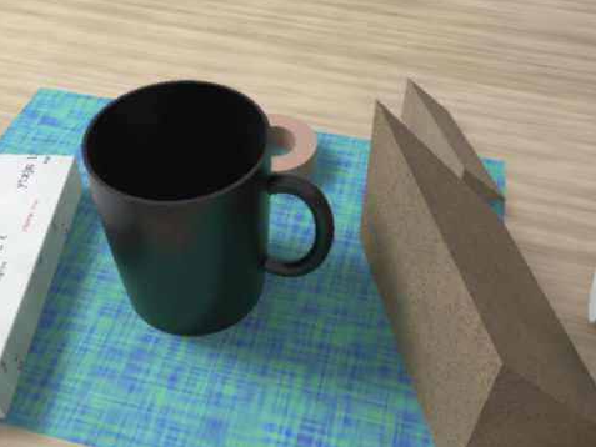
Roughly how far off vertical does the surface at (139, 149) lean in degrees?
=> 2
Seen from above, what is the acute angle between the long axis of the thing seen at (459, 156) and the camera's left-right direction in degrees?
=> 76
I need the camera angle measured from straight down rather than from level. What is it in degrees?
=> 42
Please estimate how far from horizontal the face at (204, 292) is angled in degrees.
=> 87
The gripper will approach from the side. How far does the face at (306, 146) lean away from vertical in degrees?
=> 89
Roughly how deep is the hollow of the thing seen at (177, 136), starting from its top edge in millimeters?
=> 108
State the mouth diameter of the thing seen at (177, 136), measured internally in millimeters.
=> 86
